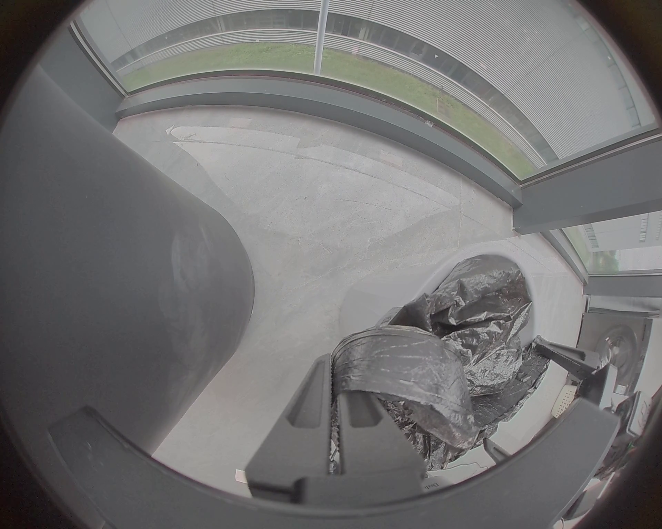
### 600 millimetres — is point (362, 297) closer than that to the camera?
Yes.

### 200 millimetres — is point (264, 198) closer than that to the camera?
No.

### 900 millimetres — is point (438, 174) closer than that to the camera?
Yes.

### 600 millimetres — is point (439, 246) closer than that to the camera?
Yes.

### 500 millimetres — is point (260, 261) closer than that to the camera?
Yes.

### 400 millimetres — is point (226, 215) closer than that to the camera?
Yes.

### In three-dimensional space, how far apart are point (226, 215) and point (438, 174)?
Roughly 490 millimetres.

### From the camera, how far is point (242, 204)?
Roughly 310 millimetres.

